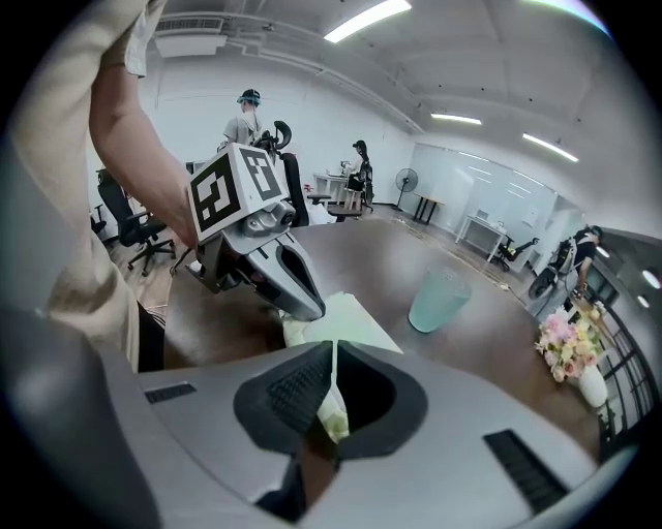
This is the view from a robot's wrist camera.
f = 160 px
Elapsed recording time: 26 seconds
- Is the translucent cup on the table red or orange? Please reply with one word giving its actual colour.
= Teal.
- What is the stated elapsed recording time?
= 26 seconds.
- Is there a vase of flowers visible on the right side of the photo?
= Yes, a white vase of flowers is visible on the right side.
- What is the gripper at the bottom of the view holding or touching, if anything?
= A pale, yellowish-green soft item.
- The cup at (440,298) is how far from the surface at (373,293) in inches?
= 5.0
